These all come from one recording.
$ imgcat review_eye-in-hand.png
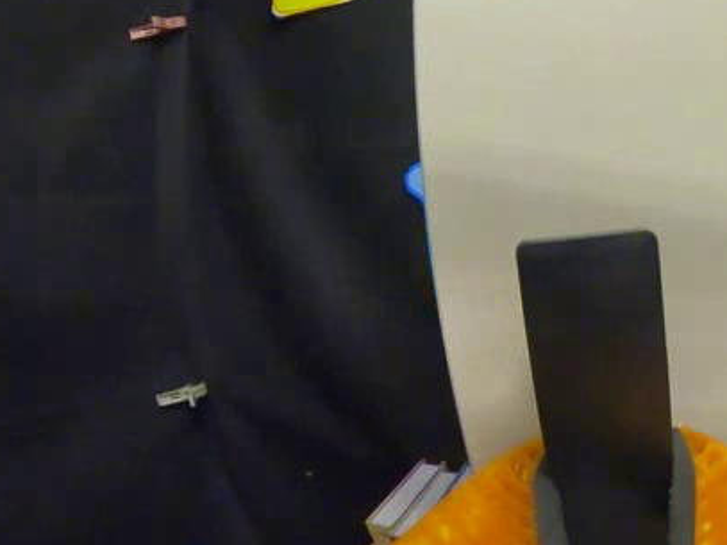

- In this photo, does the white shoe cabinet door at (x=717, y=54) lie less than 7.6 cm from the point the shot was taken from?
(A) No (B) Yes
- (A)
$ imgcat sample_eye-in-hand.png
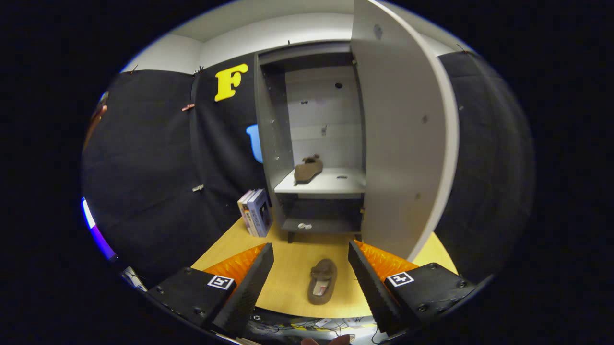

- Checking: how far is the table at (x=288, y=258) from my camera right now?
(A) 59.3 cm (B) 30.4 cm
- (A)
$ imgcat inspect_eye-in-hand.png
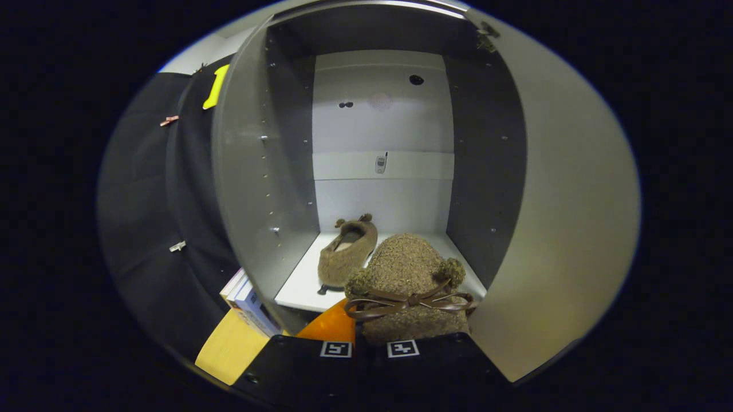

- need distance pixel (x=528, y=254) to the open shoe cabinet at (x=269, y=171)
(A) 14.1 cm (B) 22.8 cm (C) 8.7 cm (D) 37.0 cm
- (D)
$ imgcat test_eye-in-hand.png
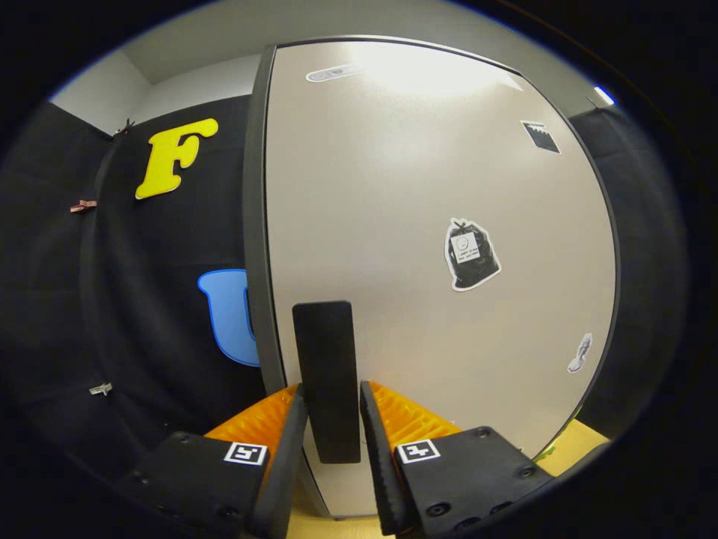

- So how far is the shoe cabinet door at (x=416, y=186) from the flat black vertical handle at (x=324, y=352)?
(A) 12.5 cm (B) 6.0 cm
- (A)
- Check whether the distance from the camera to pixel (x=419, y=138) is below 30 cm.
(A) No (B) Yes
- (B)
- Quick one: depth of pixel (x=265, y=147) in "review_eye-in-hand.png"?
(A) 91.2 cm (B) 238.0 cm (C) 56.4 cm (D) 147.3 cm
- (A)
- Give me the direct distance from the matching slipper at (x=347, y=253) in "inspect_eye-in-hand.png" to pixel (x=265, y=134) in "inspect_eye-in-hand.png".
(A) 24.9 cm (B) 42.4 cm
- (A)
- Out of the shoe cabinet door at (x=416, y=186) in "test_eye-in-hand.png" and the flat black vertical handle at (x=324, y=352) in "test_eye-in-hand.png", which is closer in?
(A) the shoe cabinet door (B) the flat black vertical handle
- (B)
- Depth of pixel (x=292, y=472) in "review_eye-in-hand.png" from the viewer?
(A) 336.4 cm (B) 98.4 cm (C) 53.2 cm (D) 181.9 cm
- (B)
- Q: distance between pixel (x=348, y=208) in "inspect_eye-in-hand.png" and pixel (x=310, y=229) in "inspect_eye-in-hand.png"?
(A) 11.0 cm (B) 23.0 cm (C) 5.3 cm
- (A)
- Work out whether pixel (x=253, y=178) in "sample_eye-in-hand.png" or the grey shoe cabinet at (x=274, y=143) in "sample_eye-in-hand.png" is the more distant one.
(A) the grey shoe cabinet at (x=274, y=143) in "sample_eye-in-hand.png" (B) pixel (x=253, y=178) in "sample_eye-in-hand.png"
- (B)
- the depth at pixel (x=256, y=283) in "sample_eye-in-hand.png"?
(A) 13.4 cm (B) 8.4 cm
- (B)
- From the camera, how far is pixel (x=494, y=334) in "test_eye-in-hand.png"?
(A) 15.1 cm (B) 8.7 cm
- (A)
